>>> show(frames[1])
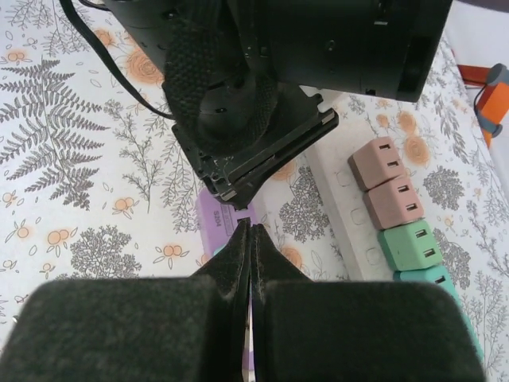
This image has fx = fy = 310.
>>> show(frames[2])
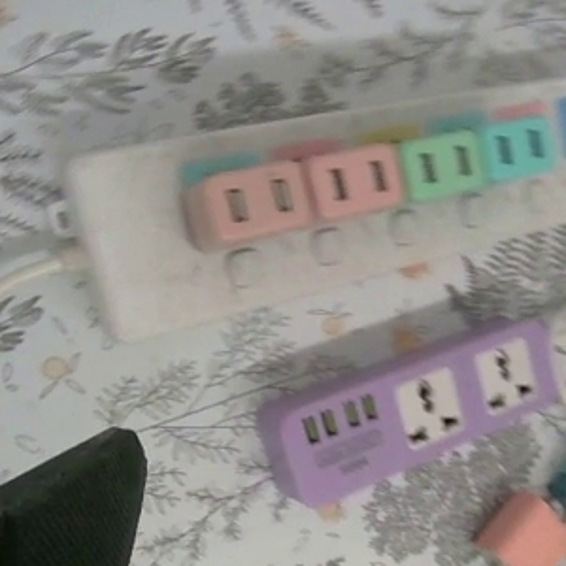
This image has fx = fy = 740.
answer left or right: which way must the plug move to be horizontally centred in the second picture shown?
Left.

